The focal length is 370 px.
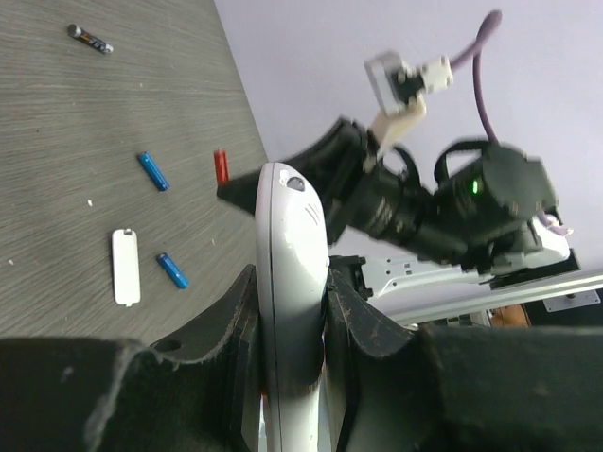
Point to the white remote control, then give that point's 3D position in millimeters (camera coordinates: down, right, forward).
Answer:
[290,255], at (8, -3, 95)

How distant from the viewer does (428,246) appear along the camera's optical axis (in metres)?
0.306

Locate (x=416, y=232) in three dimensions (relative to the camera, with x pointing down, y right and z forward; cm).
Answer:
(0.5, 9.3, 30.1)

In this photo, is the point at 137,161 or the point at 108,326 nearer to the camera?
the point at 108,326

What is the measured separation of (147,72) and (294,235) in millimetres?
404

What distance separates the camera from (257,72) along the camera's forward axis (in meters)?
0.759

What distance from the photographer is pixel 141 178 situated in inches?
14.09

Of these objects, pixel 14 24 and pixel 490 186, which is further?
pixel 14 24

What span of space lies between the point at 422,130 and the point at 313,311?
0.723 m

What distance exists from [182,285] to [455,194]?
26.2cm

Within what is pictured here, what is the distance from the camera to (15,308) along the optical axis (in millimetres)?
213

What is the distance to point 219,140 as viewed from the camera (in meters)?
0.563

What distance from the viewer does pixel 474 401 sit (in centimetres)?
3.0

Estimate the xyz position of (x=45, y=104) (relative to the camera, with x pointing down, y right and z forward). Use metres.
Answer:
(-0.089, -0.188, 0.271)

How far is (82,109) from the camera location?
30.6cm

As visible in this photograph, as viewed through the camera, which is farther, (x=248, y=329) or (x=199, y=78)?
(x=199, y=78)

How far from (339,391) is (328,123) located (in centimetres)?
73.5

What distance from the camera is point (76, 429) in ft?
0.094

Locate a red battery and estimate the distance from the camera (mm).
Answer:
(222, 166), 303 mm
